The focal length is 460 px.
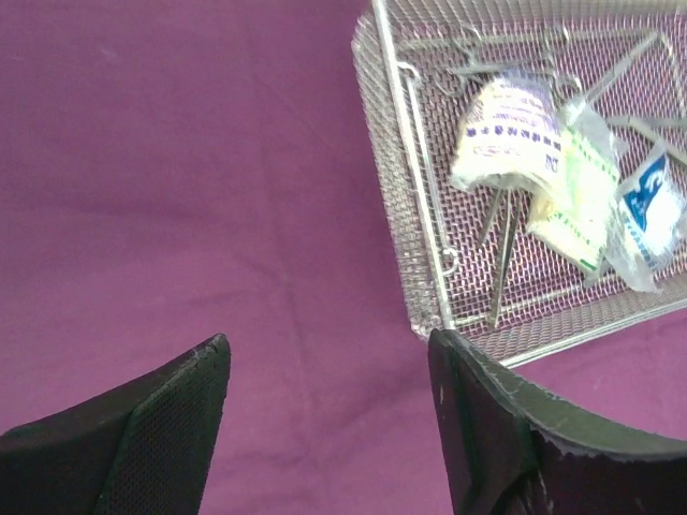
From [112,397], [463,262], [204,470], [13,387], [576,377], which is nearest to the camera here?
[112,397]

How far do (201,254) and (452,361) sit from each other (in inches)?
8.31

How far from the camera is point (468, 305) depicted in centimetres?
34.0

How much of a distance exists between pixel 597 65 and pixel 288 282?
0.322 meters

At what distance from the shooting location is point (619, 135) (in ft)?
1.276

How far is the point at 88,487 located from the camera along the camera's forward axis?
0.218 ft

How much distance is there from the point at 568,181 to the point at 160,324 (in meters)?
0.293

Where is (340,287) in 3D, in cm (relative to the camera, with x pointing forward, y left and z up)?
(31.5, 0.2, -2.0)

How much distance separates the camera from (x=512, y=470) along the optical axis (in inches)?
2.93

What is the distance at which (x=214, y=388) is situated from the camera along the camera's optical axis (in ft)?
0.419

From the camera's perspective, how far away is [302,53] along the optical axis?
315 millimetres

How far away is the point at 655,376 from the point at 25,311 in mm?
480

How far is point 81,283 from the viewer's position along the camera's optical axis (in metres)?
0.271

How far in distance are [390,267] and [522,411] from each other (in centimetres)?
24.7

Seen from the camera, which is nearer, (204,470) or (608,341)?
(204,470)

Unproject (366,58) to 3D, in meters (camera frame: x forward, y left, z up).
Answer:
(0.297, -0.015, 0.128)

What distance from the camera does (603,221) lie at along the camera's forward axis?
0.354m

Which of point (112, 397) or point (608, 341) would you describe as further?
point (608, 341)

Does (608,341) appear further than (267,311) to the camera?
Yes

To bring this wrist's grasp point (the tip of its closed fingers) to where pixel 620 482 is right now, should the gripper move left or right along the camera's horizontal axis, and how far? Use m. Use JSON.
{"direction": "right", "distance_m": 0.032}

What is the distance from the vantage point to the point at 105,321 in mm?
274

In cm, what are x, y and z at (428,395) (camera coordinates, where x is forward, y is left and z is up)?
(32.9, -6.2, -9.9)

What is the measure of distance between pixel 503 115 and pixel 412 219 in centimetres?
10.6

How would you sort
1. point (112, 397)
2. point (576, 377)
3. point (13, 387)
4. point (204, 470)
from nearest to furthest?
point (112, 397) < point (204, 470) < point (13, 387) < point (576, 377)

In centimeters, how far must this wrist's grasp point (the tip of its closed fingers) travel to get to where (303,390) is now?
17.0

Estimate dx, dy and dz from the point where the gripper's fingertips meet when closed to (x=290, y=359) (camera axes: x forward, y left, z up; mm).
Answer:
(155, 33, -42)

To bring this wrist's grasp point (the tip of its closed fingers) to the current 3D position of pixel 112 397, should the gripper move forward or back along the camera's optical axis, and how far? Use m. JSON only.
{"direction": "back", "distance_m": 0.057}
